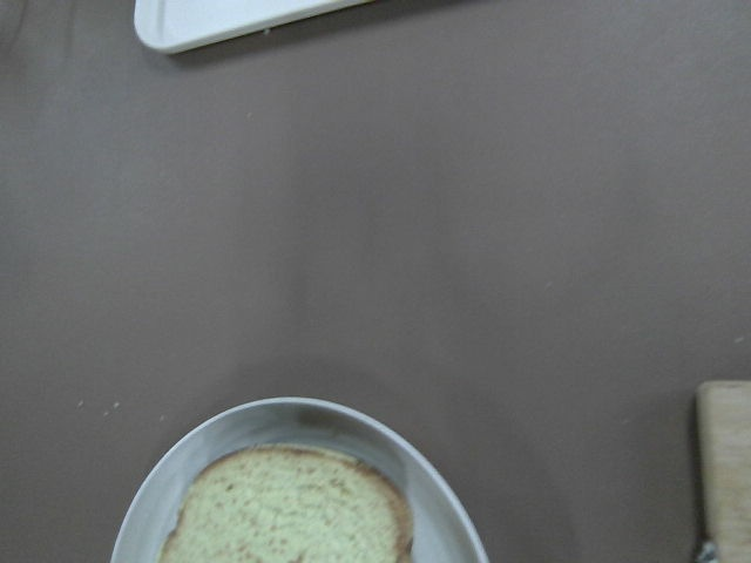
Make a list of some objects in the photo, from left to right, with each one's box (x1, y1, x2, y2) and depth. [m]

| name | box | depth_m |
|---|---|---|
| bread slice | [158, 445, 413, 563] | 0.254 |
| wooden cutting board | [698, 381, 751, 563] | 0.211 |

